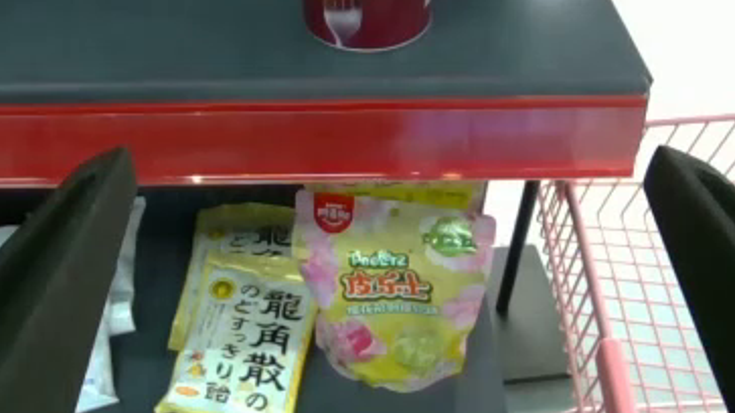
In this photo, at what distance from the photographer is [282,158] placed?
313 millimetres

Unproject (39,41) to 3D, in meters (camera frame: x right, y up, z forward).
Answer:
(-0.170, 0.085, 0.329)

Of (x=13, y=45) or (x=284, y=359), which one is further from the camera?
(x=284, y=359)

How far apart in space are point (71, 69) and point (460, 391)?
48.5 cm

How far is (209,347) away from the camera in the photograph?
650mm

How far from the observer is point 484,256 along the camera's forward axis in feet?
1.796

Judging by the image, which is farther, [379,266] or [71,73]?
[379,266]

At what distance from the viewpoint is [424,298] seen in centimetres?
57.7

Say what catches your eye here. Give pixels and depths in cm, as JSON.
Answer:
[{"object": "yellow packet", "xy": [248, 337], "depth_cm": 66.2}, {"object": "top shelf", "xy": [136, 11], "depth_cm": 35.0}]

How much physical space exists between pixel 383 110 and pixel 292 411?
408mm

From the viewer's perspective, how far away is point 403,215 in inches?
21.95

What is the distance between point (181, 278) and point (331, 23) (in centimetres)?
48.9

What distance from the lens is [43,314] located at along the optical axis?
0.086 m

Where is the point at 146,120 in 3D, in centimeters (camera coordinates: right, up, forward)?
(-10.4, 4.0, 30.2)

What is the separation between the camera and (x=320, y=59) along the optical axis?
1.041 feet

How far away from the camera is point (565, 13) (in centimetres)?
34.5

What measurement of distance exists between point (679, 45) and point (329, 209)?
180.7cm

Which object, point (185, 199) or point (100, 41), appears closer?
point (100, 41)
